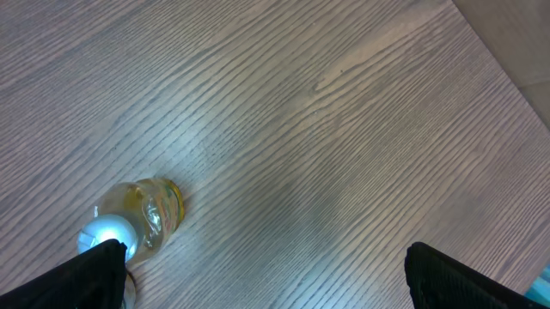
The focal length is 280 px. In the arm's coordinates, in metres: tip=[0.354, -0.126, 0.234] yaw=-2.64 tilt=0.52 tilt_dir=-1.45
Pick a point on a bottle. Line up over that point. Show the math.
Bottle: at (132, 197)
Where the gripper would land: (231, 193)
Error right in the image ≈ -0.081 m
Error up in the image ≈ 0.007 m
Image right, in the arm's axes = (cos(yaw), sin(yaw)) = (cos(-2.64), sin(-2.64)) = (-0.877, -0.481)
Image up, in the arm's axes = (-sin(yaw), cos(yaw)) = (0.481, -0.877)
Move = error right × image right + error up × image up = -0.081 × (-0.877, -0.481) + 0.007 × (0.481, -0.877) = (0.074, 0.033) m
Target = tip + move = (0.354, -0.126) + (0.074, 0.033) = (0.428, -0.093) m
Length of the move = √(0.074² + 0.033²) = 0.081 m
Already lined up (within 0.02 m)? 0.081 ≥ 0.02, so no
